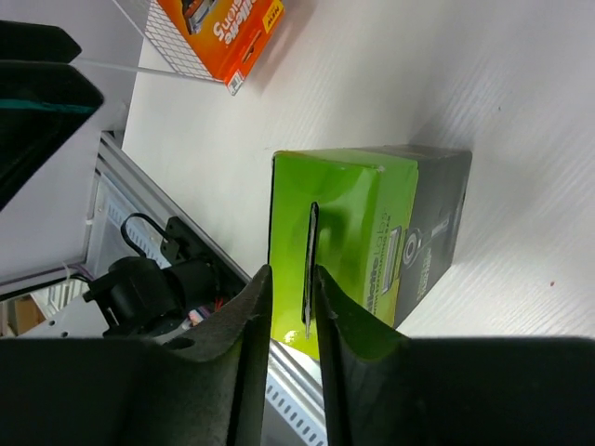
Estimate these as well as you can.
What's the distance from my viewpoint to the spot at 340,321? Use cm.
It's roughly 9.9 cm from the lens.
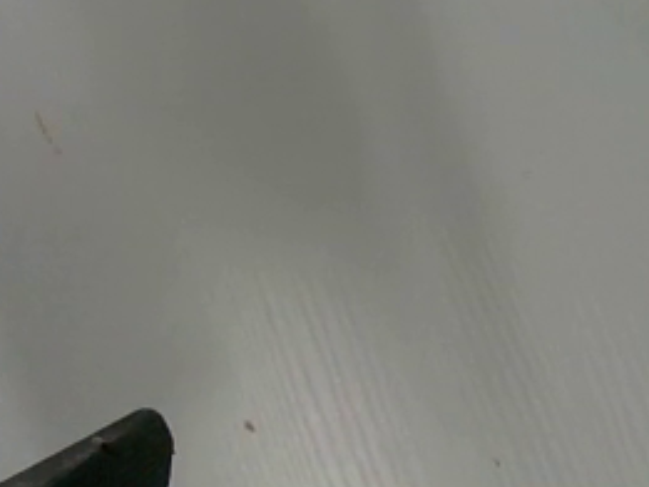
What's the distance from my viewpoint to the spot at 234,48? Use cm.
It's roughly 29.0 cm from the lens.
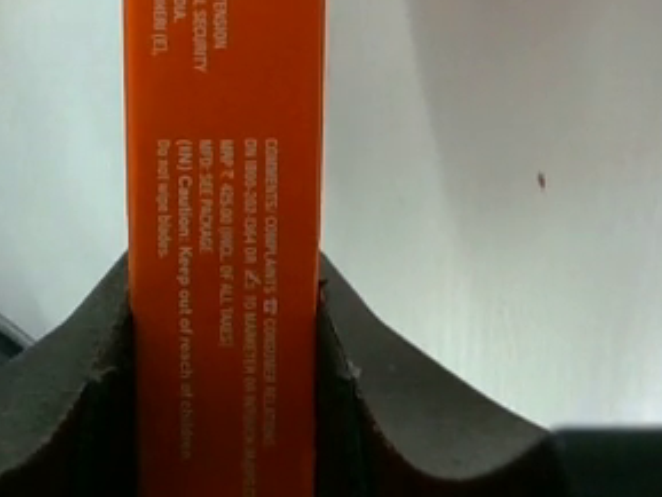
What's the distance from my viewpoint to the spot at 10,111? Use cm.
It's roughly 41.8 cm from the lens.
